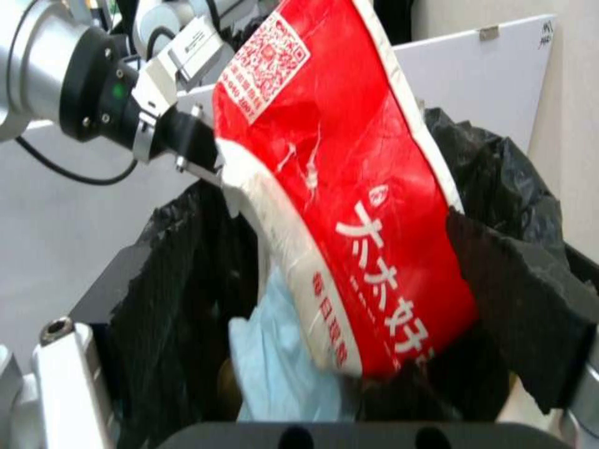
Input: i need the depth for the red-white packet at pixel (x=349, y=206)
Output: Approx. 5.9 inches.
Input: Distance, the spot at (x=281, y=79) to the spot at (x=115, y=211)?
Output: Approx. 20.4 inches.
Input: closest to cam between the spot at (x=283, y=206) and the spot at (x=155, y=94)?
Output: The spot at (x=283, y=206).
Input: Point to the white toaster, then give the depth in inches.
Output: No white toaster in view.
